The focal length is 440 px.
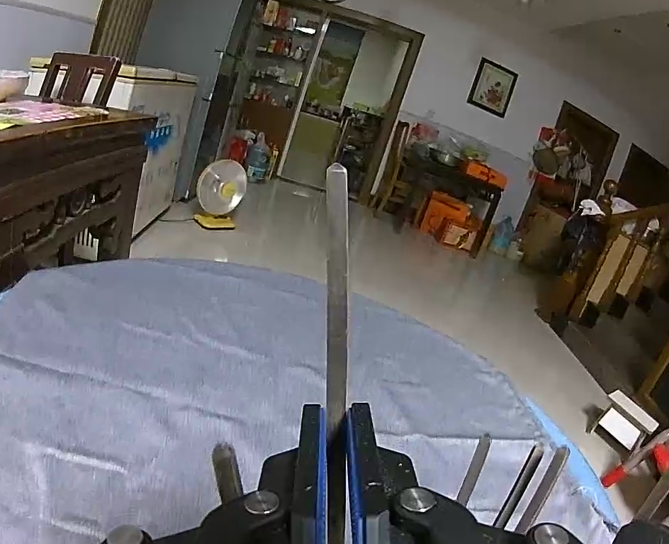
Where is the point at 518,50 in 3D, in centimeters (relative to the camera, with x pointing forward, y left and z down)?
(487.8, -242.3, -298.2)

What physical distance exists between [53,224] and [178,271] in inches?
9.58

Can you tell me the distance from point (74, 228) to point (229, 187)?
2.237m

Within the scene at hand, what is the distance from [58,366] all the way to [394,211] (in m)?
5.064

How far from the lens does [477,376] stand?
0.684 m

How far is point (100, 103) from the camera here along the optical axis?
115.9 cm

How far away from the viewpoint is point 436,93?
5.037 meters

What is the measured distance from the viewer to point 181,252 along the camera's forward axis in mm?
2482

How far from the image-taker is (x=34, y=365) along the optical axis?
1.216 feet

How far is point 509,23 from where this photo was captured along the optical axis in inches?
184.97

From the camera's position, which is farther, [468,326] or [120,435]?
[468,326]

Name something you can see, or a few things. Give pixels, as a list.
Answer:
- flat metal handle (338, 315)

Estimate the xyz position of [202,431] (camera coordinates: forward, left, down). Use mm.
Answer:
(388, 129, 153)

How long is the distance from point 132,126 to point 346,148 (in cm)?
503.9

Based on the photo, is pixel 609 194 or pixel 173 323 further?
pixel 609 194

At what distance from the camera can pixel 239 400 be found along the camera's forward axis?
449 millimetres

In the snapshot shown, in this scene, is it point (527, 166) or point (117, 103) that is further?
point (527, 166)

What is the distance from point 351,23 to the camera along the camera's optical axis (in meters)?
4.652
